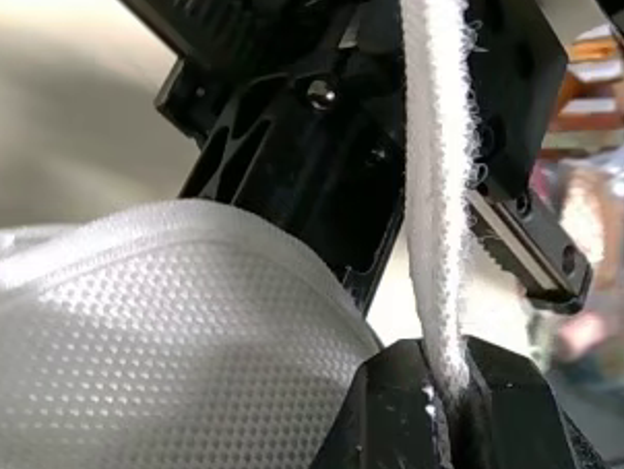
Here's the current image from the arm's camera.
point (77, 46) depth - 22 cm
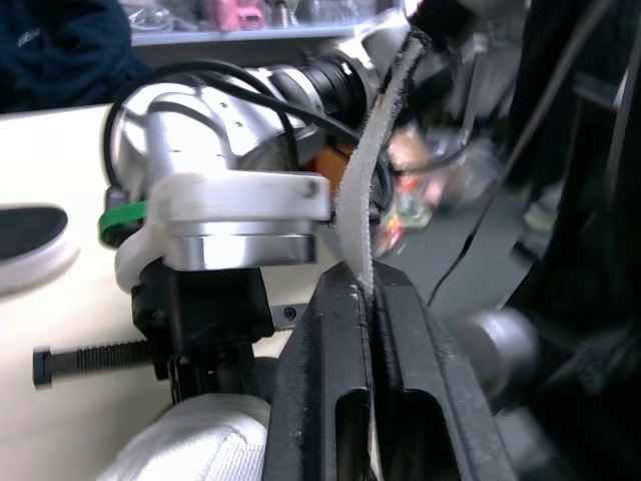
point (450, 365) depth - 7 cm
